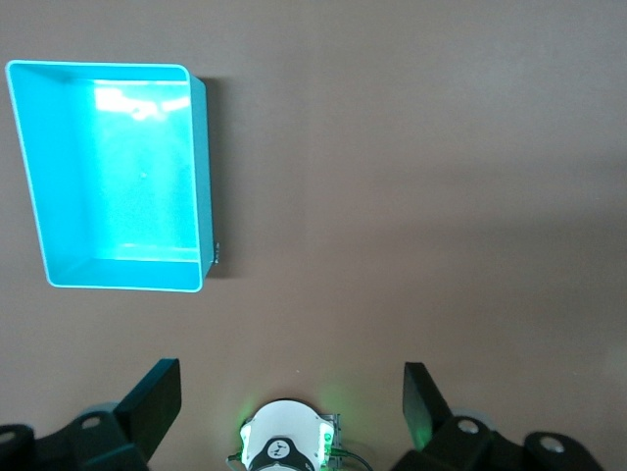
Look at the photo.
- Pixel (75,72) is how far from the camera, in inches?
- 21 inches
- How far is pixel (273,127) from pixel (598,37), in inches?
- 20 inches
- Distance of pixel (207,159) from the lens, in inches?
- 24 inches
